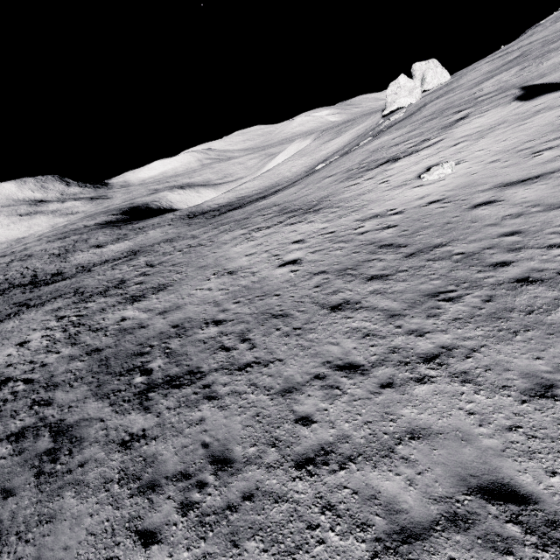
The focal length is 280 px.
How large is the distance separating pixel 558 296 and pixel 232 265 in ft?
54.4

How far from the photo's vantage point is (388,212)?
16.8 metres

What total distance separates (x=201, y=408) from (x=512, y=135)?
76.6ft

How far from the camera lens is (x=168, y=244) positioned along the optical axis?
36531 mm

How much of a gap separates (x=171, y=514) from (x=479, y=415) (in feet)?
23.1

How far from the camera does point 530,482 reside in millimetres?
4684

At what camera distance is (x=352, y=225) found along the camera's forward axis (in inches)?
687

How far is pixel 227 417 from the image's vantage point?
814 cm

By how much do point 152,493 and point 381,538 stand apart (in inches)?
210

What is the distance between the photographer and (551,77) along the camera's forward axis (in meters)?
23.5

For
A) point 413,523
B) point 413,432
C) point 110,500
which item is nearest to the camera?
point 413,523

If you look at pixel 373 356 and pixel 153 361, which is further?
pixel 153 361

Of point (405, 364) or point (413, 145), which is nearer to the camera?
point (405, 364)

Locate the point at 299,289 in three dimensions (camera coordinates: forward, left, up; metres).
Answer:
(13.27, -0.93, -0.44)

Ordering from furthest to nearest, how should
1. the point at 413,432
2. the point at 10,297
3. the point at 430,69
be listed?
the point at 430,69
the point at 10,297
the point at 413,432

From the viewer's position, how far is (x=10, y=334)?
2219cm

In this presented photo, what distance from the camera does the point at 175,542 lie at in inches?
226

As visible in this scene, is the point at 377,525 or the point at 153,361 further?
the point at 153,361

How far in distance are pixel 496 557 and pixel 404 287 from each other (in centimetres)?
742

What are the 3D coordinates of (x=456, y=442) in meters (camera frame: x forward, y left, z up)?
(5.57, -3.51, -3.23)

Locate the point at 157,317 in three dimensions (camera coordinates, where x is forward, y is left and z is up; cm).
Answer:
(1641, 715, -218)

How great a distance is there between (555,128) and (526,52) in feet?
135

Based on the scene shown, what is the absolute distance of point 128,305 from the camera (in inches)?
784
